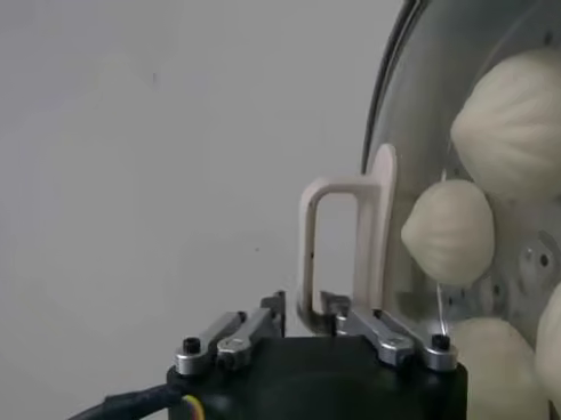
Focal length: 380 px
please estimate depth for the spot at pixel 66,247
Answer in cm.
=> The camera is 53.2 cm from the spot at pixel 66,247.
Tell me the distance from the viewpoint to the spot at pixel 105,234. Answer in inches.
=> 20.7 in or so.
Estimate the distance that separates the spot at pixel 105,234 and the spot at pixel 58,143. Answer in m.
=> About 0.137 m apart.
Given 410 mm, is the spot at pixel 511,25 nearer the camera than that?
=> yes
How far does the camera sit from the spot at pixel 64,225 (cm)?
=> I'd say 52.6 cm.
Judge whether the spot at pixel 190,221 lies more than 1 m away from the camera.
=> no
